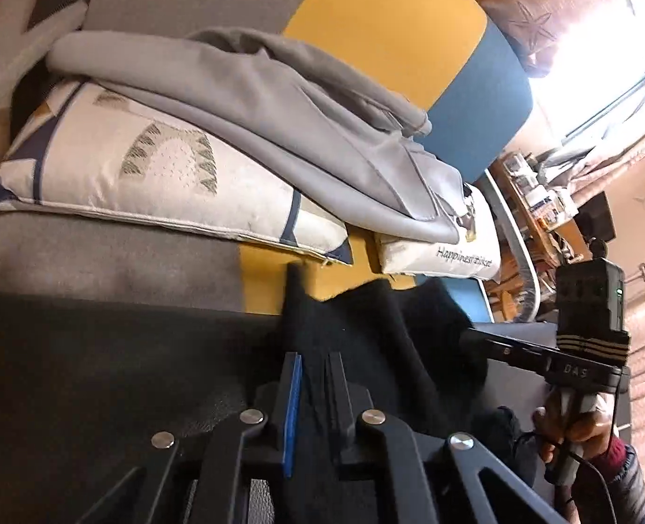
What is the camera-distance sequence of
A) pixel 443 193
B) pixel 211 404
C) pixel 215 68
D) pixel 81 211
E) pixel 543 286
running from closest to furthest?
pixel 211 404 < pixel 81 211 < pixel 215 68 < pixel 443 193 < pixel 543 286

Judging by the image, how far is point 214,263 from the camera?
35.8 cm

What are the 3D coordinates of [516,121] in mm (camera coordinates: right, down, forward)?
(609, -453, 679)

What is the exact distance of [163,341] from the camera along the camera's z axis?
0.131 metres

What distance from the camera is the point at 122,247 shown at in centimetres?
29.0

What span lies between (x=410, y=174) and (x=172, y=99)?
16.97 inches

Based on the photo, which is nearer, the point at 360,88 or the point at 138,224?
the point at 138,224

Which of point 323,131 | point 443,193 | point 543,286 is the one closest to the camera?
point 323,131

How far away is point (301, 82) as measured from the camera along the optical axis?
1.207 ft

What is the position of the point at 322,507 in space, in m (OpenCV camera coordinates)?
(0.001, 0.127, 0.110)

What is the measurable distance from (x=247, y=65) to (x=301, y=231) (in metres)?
0.248

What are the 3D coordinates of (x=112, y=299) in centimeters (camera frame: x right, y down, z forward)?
(-23.4, 3.7, 25.8)

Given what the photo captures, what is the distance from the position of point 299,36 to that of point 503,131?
2.192 ft

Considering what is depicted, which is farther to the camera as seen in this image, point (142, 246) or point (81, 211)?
point (142, 246)

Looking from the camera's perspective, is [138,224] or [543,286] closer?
[138,224]

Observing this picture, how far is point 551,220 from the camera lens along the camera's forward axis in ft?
3.768

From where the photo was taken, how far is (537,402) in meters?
0.346

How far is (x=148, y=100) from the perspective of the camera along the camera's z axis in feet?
0.862

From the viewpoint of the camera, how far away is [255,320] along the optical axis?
0.174m

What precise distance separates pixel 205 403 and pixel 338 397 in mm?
78

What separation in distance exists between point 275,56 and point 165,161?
0.263 meters

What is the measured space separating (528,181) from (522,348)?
1.291 m

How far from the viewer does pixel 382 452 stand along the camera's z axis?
0.205 ft
